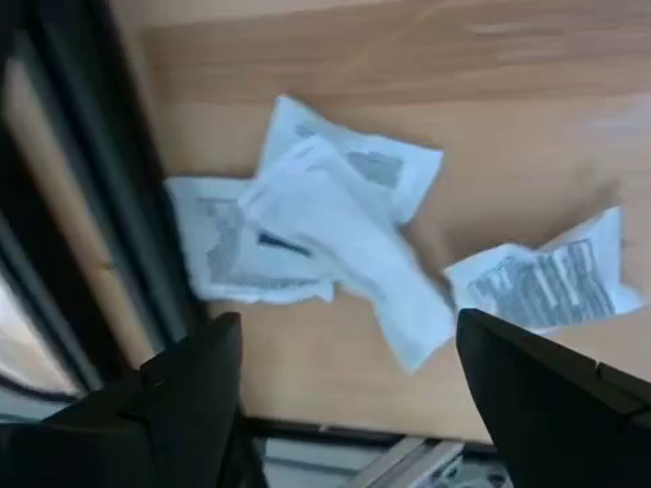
How far is pixel (x=429, y=109) from me, looking through this camera? Answer in a sentence.
Measured from the camera, pixel (x=429, y=109) is 12 centimetres away.

Work out how far pixel (x=573, y=282) is from the camera's viewpoint. Answer in a sentence.
The range from the camera to pixel (x=573, y=282) is 14 centimetres.

does pixel (x=244, y=429) sit closer to the lens than pixel (x=225, y=109) does
True or false?
false

Which is closer: the black frame rail at (x=118, y=179), pixel (x=118, y=328)? Answer in a sentence.
Depth-wise, of the black frame rail at (x=118, y=179) and pixel (x=118, y=328), the nearer is the black frame rail at (x=118, y=179).

Find the distance between pixel (x=571, y=251) and the camera. Answer in a sentence.
Looking through the camera, pixel (x=571, y=251) is about 13 centimetres away.

What depth would a depth sensor at the camera report for pixel (x=408, y=102)? Answer in a sentence.
The scene depth at pixel (x=408, y=102) is 12 centimetres.

